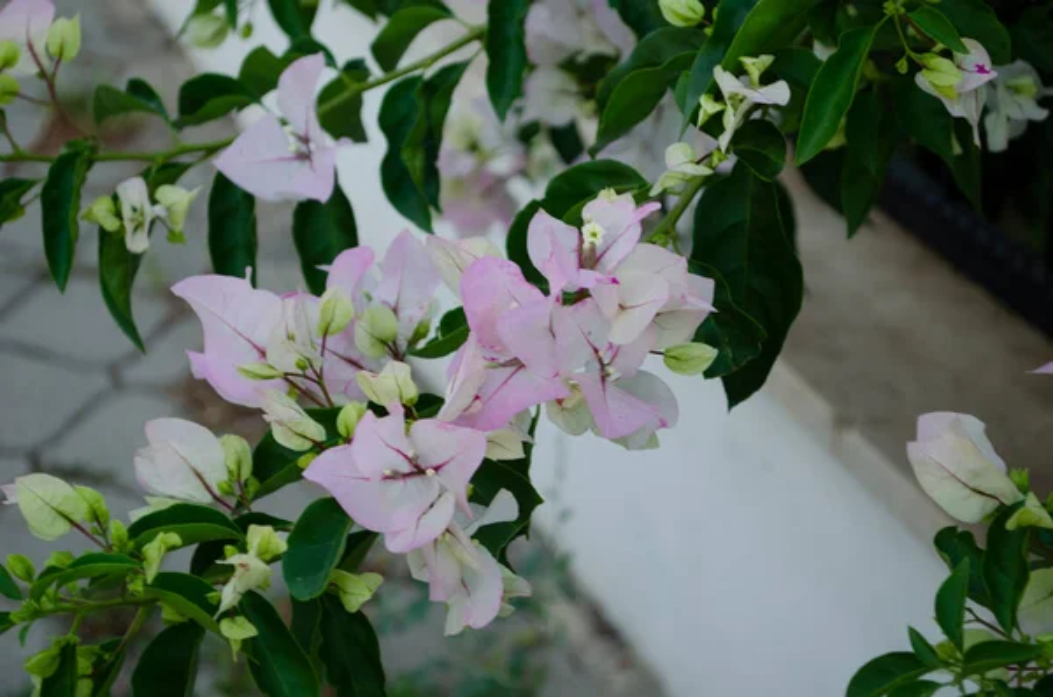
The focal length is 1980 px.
> What's the z-distance of the flower bud at (290, 422) from the camera (millimeters)?
657
> Can you estimate how far the green leaf at (752, 264) is from the flower bud at (290, 422) (millimeters)?
202
> With the gripper opened to 70 millimetres, will the green leaf at (752, 264) fit between the fingers? Reply YES or NO.
YES.
> Not the length, the width: how wide is the flower bud at (290, 422) (millimeters)?
13
> Longest side of the flower bud at (290, 422) — how long (millimeters)?
23
